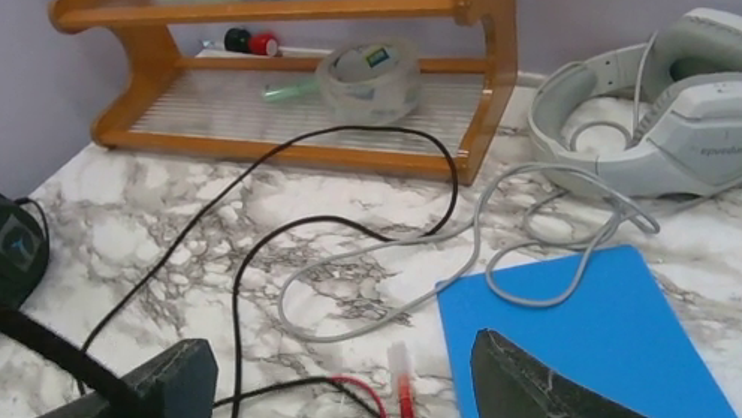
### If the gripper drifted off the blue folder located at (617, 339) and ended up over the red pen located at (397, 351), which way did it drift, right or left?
left

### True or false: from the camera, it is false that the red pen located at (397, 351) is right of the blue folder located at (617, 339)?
true

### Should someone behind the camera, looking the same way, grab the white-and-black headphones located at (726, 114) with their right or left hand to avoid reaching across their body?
right

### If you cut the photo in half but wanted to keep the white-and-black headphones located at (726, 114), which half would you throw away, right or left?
left

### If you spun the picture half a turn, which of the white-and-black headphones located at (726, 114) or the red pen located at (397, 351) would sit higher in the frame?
the red pen

